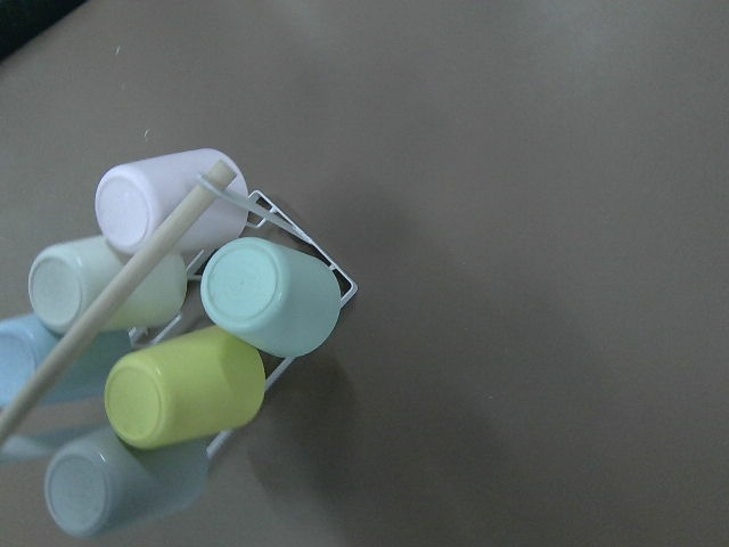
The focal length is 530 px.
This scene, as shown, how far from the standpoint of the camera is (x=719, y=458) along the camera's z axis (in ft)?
1.178

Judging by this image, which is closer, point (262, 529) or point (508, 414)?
point (508, 414)

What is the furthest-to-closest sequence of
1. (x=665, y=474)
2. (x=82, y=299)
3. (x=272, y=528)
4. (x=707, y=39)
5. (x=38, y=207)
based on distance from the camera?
(x=38, y=207)
(x=272, y=528)
(x=707, y=39)
(x=665, y=474)
(x=82, y=299)

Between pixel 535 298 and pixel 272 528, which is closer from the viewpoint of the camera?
pixel 535 298

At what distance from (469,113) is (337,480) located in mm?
326

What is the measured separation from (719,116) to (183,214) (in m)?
0.381

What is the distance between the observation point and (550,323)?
1.327 feet

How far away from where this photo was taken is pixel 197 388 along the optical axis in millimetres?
297

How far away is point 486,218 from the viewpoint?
1.406 feet

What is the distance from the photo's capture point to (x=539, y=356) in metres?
0.404

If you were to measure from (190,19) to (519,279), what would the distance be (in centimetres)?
42.4

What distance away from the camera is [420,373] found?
43.1 centimetres

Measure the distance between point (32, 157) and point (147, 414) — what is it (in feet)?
1.479

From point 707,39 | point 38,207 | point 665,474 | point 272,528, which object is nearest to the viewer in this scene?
point 665,474

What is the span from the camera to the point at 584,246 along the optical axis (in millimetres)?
403

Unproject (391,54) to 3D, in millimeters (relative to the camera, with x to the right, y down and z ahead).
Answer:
(23, -198, 472)

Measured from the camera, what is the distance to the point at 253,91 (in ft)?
1.680

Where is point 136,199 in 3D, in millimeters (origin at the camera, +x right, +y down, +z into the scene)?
(-139, -47, 321)

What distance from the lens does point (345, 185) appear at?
18.54 inches

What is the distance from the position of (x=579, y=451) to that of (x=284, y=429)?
0.239 metres

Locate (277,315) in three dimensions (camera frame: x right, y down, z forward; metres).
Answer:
(-0.050, 0.022, 0.299)

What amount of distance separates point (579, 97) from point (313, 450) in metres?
0.361

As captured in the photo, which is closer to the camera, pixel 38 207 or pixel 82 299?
pixel 82 299
